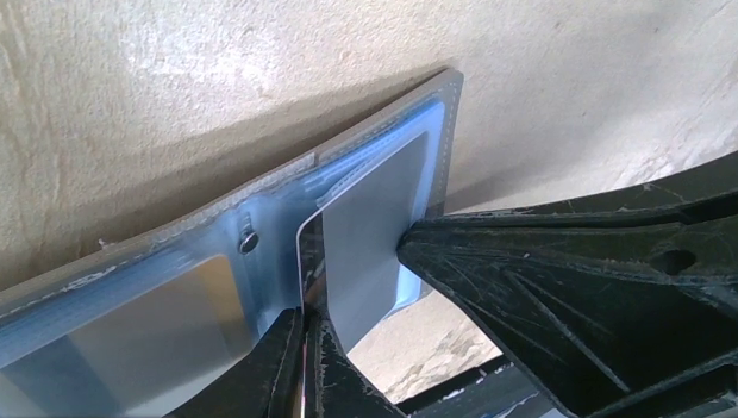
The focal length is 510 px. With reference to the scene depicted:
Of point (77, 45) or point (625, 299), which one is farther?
point (625, 299)

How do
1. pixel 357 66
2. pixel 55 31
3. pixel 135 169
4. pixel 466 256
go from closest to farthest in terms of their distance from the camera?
pixel 55 31 → pixel 135 169 → pixel 357 66 → pixel 466 256

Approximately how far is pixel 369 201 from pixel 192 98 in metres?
0.060

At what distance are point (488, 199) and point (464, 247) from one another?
59 mm

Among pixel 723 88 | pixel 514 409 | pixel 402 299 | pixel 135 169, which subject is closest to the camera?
pixel 135 169

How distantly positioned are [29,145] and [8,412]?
5.7 cm

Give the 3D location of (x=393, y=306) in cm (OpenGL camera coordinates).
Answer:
(0.9, -3.8, -19.8)

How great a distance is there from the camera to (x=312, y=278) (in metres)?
0.146

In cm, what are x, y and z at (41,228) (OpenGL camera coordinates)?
(-7.2, -0.4, -10.6)

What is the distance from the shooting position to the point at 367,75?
139mm

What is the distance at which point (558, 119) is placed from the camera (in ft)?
0.694

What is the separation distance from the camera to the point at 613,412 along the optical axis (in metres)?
0.154

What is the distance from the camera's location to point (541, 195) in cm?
24.1

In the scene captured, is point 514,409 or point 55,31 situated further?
point 514,409

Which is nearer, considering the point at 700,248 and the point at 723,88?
the point at 700,248

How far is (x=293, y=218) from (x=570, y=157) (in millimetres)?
153

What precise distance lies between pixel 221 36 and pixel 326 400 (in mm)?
77

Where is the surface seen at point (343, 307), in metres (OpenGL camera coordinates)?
(-0.009, -0.033, -0.169)

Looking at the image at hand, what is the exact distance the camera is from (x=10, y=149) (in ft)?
0.310

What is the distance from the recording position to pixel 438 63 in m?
0.153

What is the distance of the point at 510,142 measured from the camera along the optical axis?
0.200 meters

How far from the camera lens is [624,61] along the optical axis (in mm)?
216

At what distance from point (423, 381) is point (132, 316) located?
20.5 centimetres
